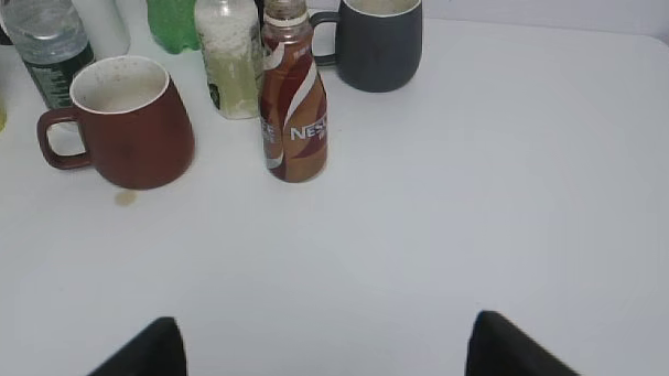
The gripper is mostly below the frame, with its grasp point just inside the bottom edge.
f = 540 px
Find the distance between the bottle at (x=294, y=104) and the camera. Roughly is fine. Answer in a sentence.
From where the picture was taken, the bottle at (x=294, y=104) is about 414 mm away.
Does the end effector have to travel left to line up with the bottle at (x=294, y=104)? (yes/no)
Yes.
